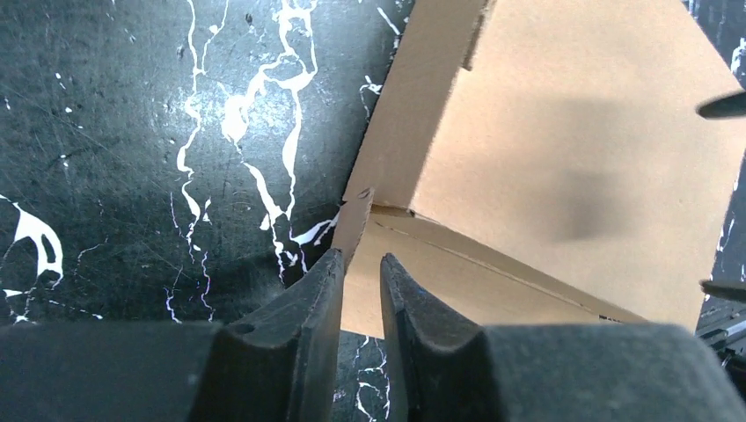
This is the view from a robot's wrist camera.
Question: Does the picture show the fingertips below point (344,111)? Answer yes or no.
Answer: yes

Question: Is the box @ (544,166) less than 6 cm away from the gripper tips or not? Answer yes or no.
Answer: no

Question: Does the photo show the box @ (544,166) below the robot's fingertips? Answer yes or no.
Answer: no

